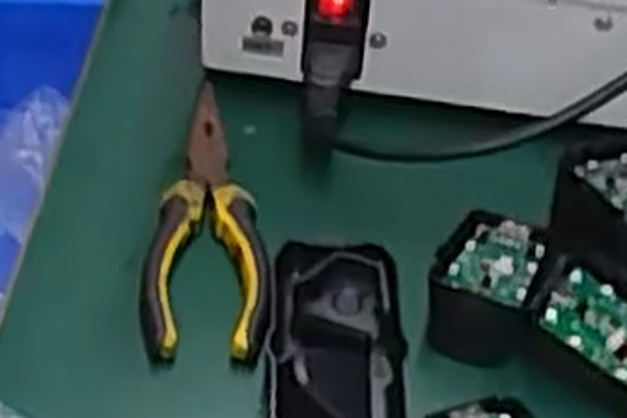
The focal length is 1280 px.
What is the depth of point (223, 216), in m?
0.554
